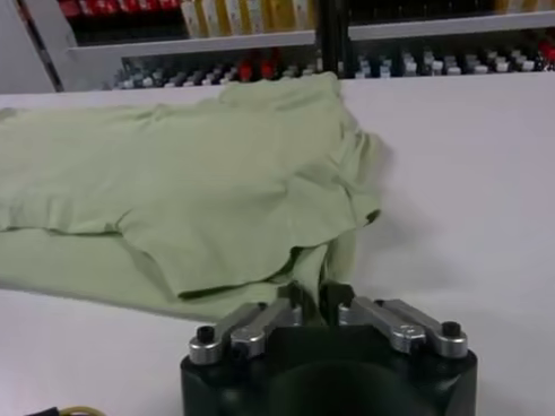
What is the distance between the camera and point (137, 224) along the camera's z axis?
0.32m

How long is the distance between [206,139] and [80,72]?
127.8cm

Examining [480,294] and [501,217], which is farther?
[501,217]

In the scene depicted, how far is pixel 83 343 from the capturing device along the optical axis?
24.7cm

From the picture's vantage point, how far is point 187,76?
1451 millimetres

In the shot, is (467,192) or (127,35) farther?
(127,35)

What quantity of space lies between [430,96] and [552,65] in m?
0.91

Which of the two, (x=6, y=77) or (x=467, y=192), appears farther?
(x=6, y=77)

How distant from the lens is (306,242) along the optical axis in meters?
0.28

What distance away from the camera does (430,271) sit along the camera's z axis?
24.4cm

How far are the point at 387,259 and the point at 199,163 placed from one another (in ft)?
0.76

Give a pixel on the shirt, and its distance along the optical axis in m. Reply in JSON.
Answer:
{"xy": [168, 192], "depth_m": 0.361}

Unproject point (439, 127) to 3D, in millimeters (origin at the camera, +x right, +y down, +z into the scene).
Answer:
(177, -89, 399)

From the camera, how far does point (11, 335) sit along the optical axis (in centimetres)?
26.0

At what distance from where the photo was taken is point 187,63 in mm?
1542

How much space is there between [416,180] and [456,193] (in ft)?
0.12

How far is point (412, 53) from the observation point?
49.91 inches

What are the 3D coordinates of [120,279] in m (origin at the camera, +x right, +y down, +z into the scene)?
(-0.116, 0.053, 0.287)
